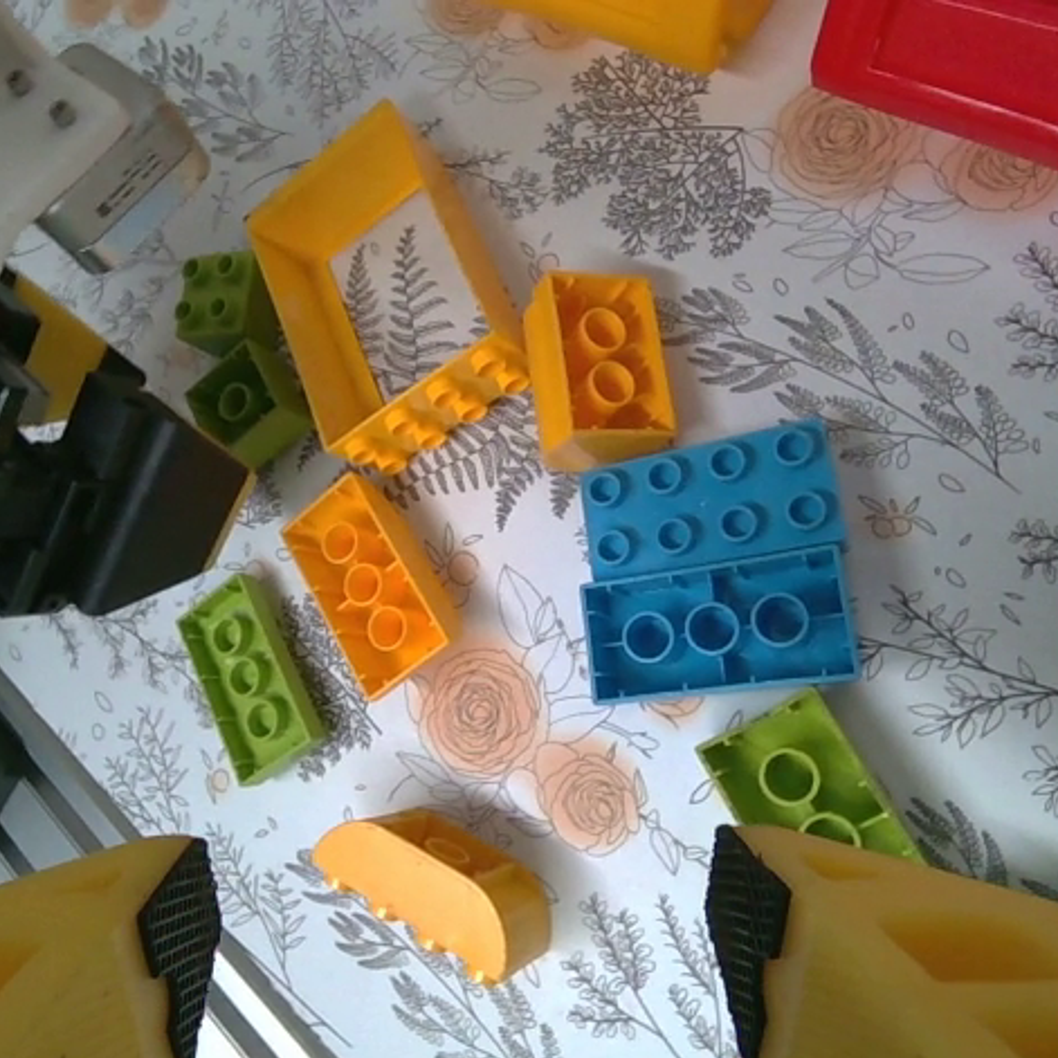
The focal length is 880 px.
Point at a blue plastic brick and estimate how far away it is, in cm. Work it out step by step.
Position in the image: (751, 495)
Endpoints: (585, 519), (836, 480)
Size in the image = √((836 - 585)² + (519 - 480)²) = 254 px
Actual size ≈ 6.3 cm
Depth = focal length × actual size / size in the image = 880 × 6.3 / 254 = 21.8 cm
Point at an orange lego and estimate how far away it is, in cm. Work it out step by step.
Position in the image: (472, 904)
Endpoints: (342, 825), (544, 951)
Size in the image = √((544 - 342)² + (951 - 825)²) = 238 px
Actual size ≈ 6.4 cm
Depth = focal length × actual size / size in the image = 880 × 6.4 / 238 = 23.7 cm
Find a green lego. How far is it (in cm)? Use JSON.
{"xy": [791, 773], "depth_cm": 20.5}
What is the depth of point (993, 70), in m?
0.192
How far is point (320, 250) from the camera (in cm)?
31.4
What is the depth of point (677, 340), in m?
0.254
